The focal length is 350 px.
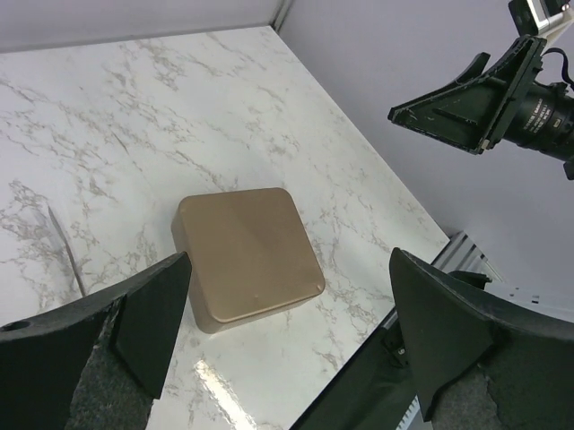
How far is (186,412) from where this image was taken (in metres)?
0.423

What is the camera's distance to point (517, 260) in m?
0.793

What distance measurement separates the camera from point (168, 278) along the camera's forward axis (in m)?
0.124

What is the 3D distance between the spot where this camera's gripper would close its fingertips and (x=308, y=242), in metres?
0.395

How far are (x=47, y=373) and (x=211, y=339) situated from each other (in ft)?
1.445

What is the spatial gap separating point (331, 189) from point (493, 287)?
33.6cm

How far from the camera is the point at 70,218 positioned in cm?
46.9

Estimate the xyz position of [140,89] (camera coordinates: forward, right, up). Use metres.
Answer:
(0.622, -0.270, 0.227)

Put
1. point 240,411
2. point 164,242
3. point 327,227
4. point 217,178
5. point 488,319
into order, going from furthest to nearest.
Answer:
1. point 327,227
2. point 217,178
3. point 164,242
4. point 240,411
5. point 488,319

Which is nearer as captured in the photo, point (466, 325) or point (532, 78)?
point (466, 325)

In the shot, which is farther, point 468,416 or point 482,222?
point 482,222

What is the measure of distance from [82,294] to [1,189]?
0.577 ft

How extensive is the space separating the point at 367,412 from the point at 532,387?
0.534 metres

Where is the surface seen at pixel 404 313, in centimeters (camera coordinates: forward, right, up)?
(13.2, 4.2, -3.6)

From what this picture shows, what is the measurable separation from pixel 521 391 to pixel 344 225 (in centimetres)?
62.4

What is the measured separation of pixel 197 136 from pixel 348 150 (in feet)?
1.126

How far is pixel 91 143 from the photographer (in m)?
0.533

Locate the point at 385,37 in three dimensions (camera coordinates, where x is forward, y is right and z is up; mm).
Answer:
(777, 207, 400)

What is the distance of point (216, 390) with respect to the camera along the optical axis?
450mm

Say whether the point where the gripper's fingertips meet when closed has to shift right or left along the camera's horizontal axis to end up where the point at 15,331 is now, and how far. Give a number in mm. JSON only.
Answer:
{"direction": "left", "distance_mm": 54}

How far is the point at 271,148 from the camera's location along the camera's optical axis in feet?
2.283

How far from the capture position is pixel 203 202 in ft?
1.615

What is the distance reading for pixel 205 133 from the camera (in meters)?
0.642

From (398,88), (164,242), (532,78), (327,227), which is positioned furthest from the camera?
(398,88)

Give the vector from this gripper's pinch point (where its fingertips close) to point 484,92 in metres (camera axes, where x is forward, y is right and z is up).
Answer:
(0.158, 0.171, 0.128)

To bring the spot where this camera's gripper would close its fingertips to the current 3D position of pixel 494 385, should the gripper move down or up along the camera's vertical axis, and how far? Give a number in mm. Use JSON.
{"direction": "down", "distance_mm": 17}

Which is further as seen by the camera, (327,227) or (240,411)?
(327,227)
